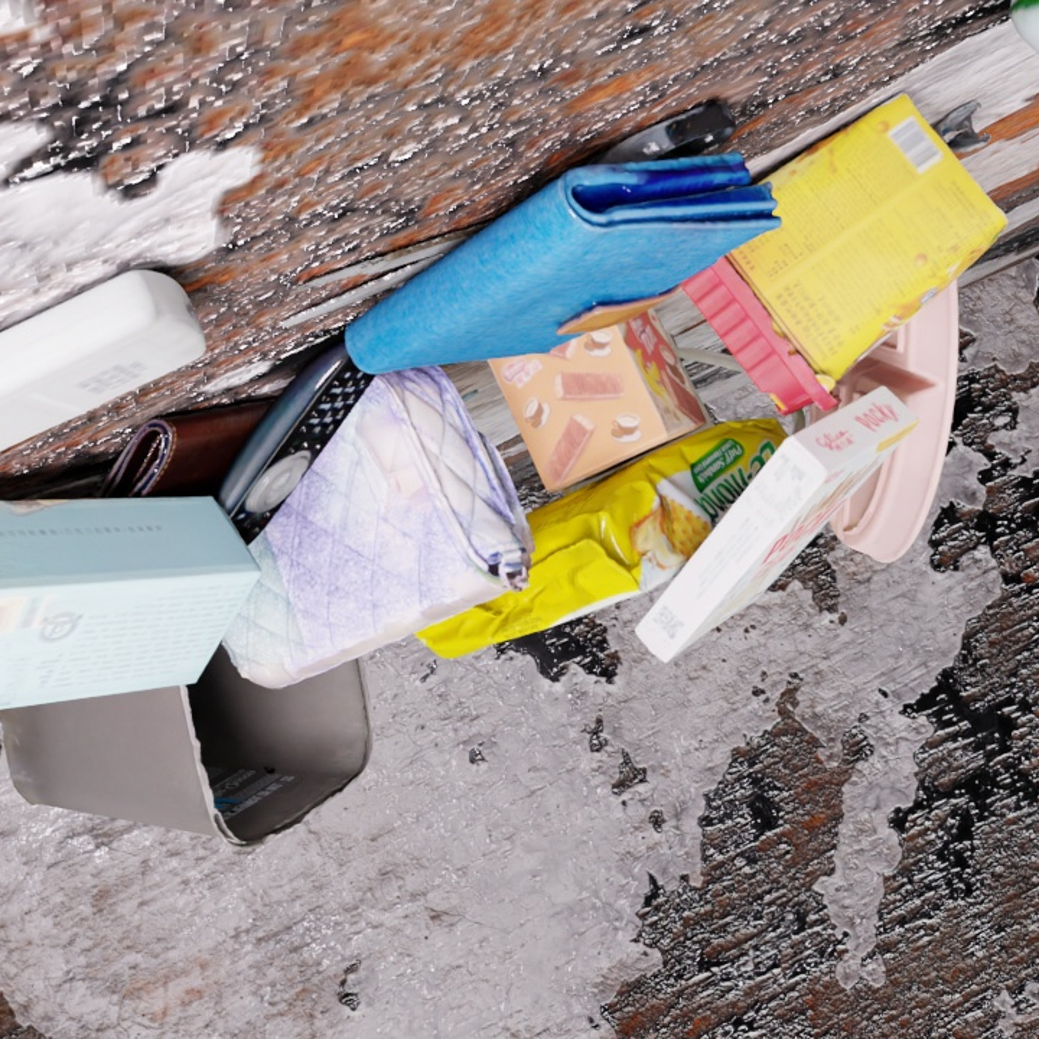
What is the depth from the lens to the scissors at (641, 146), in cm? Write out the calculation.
Edge pixels: (280, 323), (733, 119)
Real span parallel to the image plane ≈ 18.2 cm
Span in the image = √((733 − 280)² + (323 − 119)²) = 497 px
Focal length ≈ 1320 px
Distance from the camera = focal length × real span ÷ span in the image = 1320 × 18.2 ÷ 497 = 48.3 cm
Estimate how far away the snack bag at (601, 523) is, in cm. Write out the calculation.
Edge pixels: (417, 636), (768, 459)
Real span parallel to the image plane ≈ 23.1 cm
Span in the image = √((768 − 417)² + (636 − 459)²) = 393 px
Distance from the camera = focal length × real span ÷ span in the image = 1320 × 23.1 ÷ 393 = 77.6 cm
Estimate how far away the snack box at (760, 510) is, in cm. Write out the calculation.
Edge pixels: (888, 388), (654, 654)
Real span parallel to the image plane ≈ 17.6 cm
Span in the image = √((888 − 654)² + (654 − 388)²) = 354 px
Distance from the camera = focal length × real span ÷ span in the image = 1320 × 17.6 ÷ 354 = 65.6 cm
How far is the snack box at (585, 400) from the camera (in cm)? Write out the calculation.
Edge pixels: (517, 428), (677, 355)
Real span parallel to the image plane ≈ 10.3 cm
Span in the image = √((677 − 517)² + (428 − 355)²) = 176 px
Distance from the camera = focal length × real span ÷ span in the image = 1320 × 10.3 ÷ 176 = 77.3 cm
